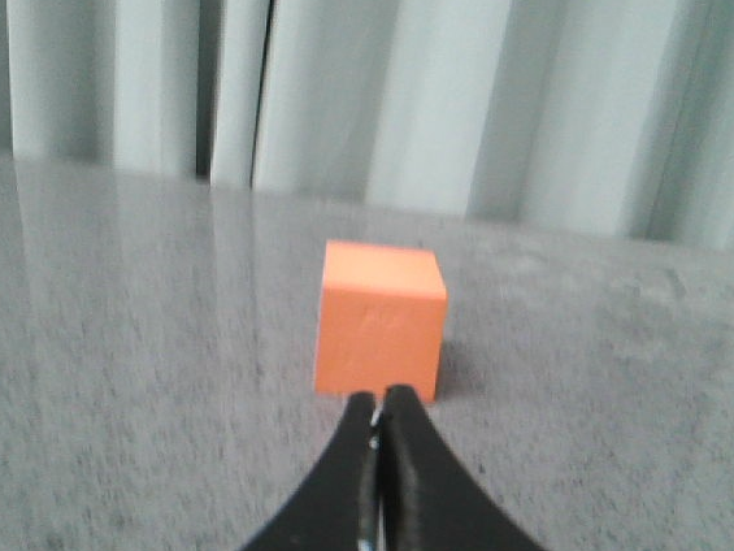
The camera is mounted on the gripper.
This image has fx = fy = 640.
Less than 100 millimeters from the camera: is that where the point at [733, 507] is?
Nope
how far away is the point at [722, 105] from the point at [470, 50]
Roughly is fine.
260 millimeters
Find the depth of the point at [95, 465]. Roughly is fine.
262 millimeters
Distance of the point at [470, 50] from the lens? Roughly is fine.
618 millimeters
